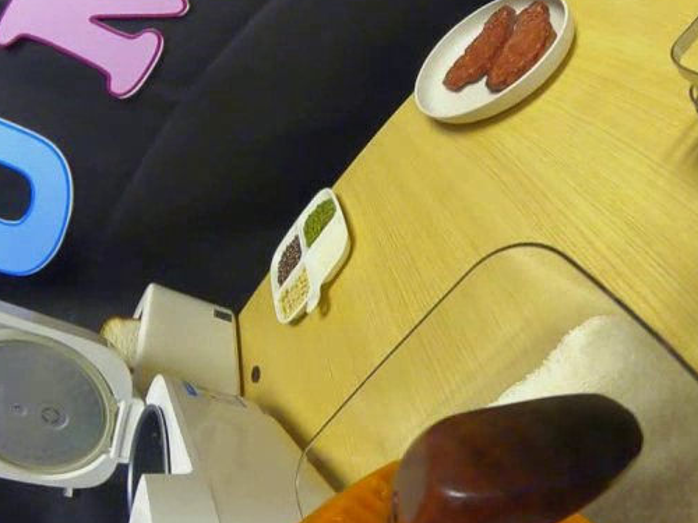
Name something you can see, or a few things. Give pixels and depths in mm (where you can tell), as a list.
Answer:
- spoon [504,473]
- cooker [196,481]: 238 mm
- narrow divided dish [309,254]: 551 mm
- rice [690,456]: 151 mm

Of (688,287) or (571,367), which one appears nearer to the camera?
(688,287)

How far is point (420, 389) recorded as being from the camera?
1.071 feet

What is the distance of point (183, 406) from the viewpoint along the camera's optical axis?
34.3 centimetres

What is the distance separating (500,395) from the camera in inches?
10.33

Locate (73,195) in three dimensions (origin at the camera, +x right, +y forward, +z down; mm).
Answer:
(-444, 605, -116)

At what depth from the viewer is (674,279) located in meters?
0.199

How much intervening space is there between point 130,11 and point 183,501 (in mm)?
639

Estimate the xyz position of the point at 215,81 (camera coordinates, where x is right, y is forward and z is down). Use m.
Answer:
(-0.200, 0.571, -0.285)

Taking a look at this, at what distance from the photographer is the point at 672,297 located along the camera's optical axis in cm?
19.6

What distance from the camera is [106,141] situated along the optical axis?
577 millimetres

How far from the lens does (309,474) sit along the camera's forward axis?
323 millimetres

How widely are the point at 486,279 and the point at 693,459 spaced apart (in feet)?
0.673

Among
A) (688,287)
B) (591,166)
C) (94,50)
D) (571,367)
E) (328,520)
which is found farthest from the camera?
(94,50)

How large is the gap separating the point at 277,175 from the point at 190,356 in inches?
13.01

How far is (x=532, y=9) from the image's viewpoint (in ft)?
1.231

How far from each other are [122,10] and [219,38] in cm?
16.5

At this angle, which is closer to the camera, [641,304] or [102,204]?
[641,304]
